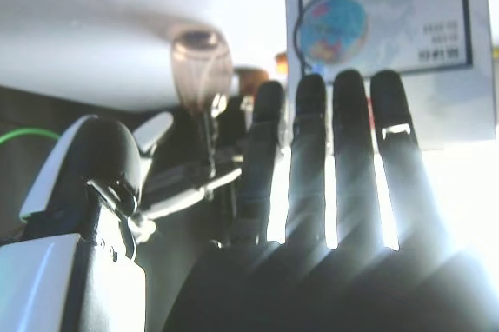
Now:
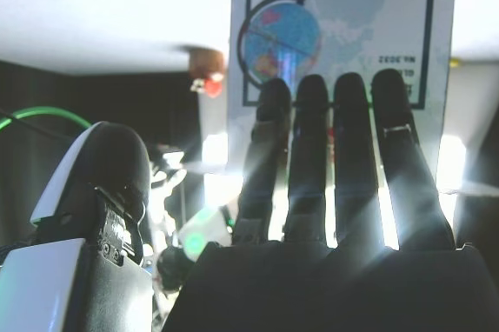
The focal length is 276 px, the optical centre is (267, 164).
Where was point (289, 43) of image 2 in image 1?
[339, 29]
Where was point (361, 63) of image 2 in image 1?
[408, 35]
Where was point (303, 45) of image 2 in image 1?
[352, 29]
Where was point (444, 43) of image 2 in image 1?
[483, 9]
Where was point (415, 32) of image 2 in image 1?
[453, 2]
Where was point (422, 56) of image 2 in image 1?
[463, 23]
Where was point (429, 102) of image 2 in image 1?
[477, 61]
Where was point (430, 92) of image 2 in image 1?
[476, 52]
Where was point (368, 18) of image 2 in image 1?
out of view
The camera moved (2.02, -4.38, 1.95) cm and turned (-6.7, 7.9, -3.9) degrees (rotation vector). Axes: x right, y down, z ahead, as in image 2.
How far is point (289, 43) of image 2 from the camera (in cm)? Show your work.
Same point in image 1: (339, 29)
Lens distortion: small
Corrected for the turn = (339, 29) rotated by (6.7, -7.9, 3.9) degrees = (313, -5)
Disparity in y = -5 - 43 = -48 px
Pixels from centre = -5 - 164 = -169 px
Depth = (focal length * move down - pixels from centre * move ahead) / disparity = (276 * (-4.38) - (-169) * 1.95) / (-48) = (-1208.88 - (-329.55)) / (-48) = -879.33 / (-48) = 18.3 cm
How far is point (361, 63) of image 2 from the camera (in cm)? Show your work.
Same point in image 1: (408, 35)
Lens distortion: small
Corrected for the turn = (408, 35) rotated by (6.7, -7.9, 3.9) degrees = (379, 12)
Disparity in y = 12 - 63 = -51 px
Pixels from centre = 12 - 164 = -152 px
Depth = (focal length * move down - pixels from centre * move ahead) / disparity = (276 * (-4.38) - (-152) * 1.95) / (-51) = (-1208.88 - (-296.4)) / (-51) = -912.48 / (-51) = 17.9 cm
